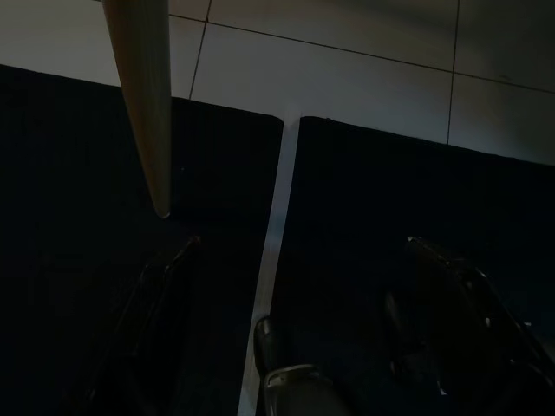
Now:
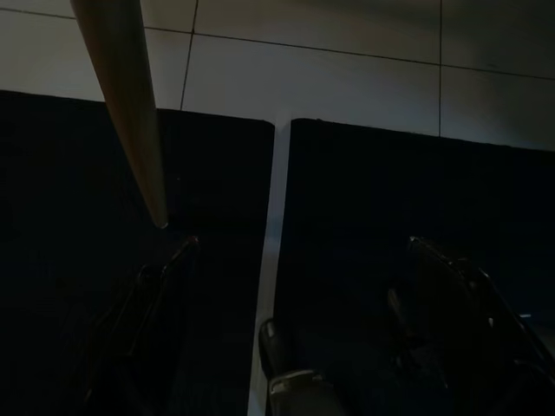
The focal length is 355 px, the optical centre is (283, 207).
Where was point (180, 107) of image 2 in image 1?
[189, 97]
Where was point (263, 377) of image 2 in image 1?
[256, 374]
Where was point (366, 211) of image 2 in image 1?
[369, 214]
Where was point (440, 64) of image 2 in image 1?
[452, 71]
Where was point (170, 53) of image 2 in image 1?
[182, 40]
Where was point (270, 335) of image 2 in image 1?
[266, 332]
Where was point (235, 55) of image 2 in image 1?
[248, 47]
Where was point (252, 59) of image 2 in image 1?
[265, 53]
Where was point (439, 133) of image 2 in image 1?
[447, 141]
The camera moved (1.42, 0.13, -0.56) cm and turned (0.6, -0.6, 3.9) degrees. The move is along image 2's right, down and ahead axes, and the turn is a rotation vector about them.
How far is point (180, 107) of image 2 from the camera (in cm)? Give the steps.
In image 1: (189, 97)
Lens distortion: small
With the camera's turn undone = (189, 97) rotated by (-0.6, 0.6, -3.9) degrees = (186, 108)
Shift in x = 186 − 180 = 6 px, too small to triangulate
Depth by eye ≈ 71.5 cm
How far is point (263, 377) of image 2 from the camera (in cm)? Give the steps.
In image 1: (256, 374)
Lens distortion: small
With the camera's turn undone = (256, 374) rotated by (-0.6, 0.6, -3.9) degrees = (271, 380)
Shift in x = 271 − 263 = 8 px, too small to triangulate
Depth by eye ≈ 61.5 cm
